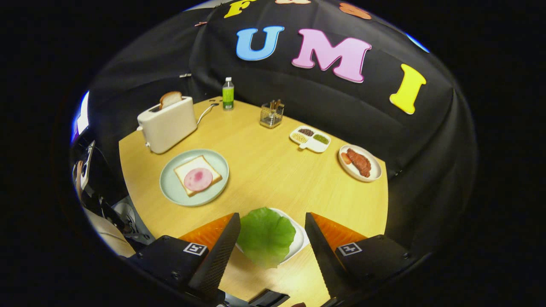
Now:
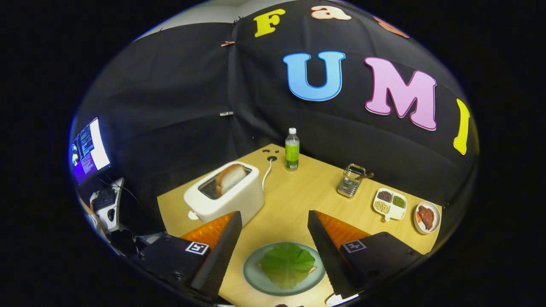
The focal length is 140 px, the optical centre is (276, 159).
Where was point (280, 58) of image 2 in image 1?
[236, 32]
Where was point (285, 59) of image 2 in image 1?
[238, 32]
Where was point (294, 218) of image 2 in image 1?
[217, 139]
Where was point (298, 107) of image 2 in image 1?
[242, 66]
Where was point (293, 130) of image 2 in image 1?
[229, 78]
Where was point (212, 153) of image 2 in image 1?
hidden
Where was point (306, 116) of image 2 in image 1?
[246, 72]
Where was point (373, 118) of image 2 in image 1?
[299, 71]
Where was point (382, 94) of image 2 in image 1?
[307, 53]
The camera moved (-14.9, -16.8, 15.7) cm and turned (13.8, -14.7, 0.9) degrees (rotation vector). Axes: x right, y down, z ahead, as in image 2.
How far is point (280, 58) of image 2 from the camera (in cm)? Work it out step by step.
Same point in image 1: (236, 32)
Lens distortion: too large to triangulate
Depth ~ 57.6 cm
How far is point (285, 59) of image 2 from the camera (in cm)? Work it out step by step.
Same point in image 1: (238, 32)
Lens distortion: too large to triangulate
Depth ~ 56.4 cm
